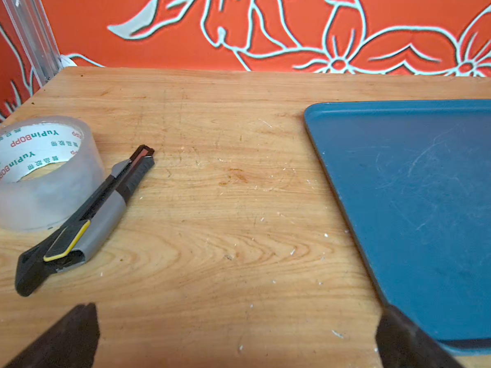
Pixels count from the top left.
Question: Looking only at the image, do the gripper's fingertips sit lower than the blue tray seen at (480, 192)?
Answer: Yes.

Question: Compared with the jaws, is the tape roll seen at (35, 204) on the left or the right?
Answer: Left.

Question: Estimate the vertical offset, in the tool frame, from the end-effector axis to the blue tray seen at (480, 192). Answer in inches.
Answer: 2.0 in down.

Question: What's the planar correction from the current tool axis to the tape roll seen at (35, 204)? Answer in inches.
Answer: 5.9 in left, 1.2 in down.

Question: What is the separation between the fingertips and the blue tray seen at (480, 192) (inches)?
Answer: 10.8 in.

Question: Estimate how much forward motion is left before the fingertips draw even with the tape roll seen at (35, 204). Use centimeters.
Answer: 10.6 cm.

